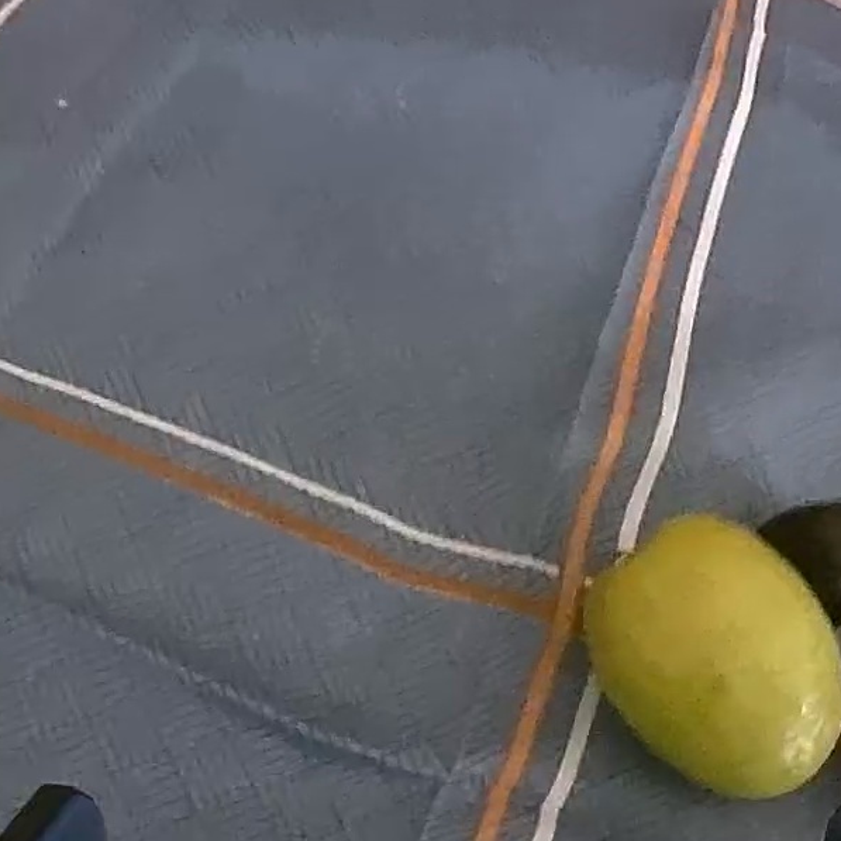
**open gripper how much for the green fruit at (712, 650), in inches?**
1.4 inches

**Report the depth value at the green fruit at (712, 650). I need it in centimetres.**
12.5 centimetres

